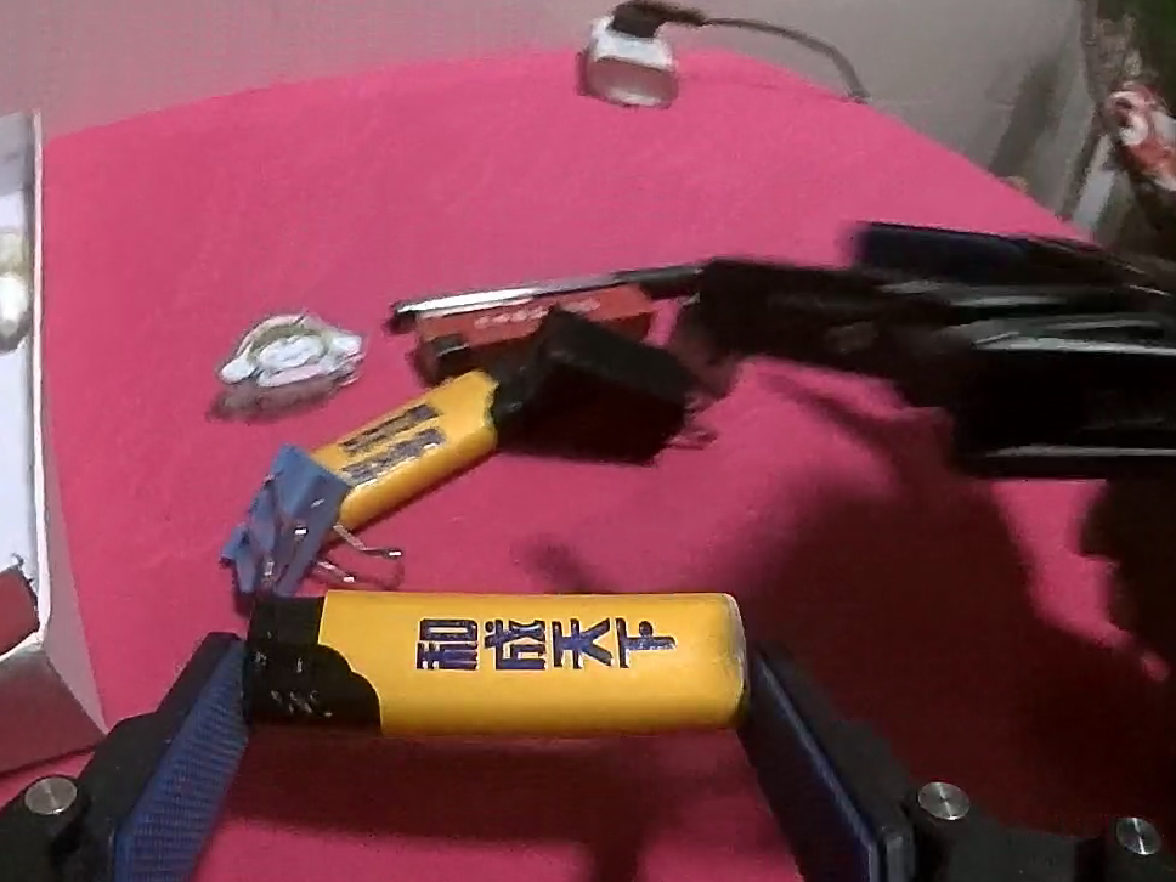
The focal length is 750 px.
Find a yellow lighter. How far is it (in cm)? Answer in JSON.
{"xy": [391, 663], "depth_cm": 10.6}
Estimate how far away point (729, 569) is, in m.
0.184
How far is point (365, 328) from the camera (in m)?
0.238
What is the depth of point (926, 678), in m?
0.163
